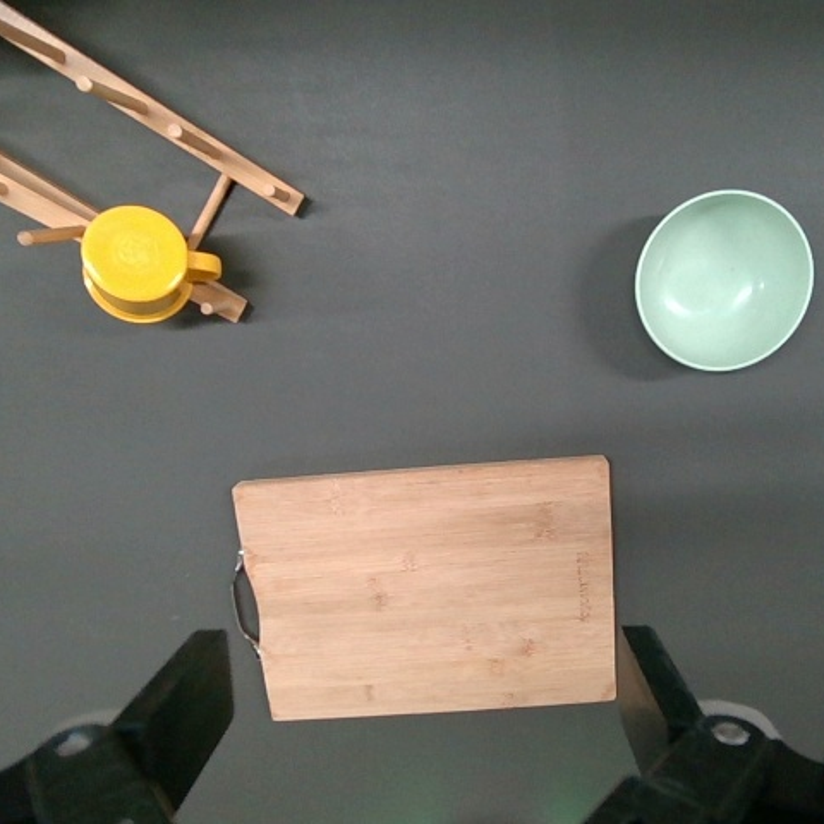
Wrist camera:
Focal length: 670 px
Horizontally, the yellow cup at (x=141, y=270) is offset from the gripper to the left.
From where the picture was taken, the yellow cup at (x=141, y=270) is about 454 millimetres away.
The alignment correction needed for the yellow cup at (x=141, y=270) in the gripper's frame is 214 millimetres to the left and 138 millimetres up.
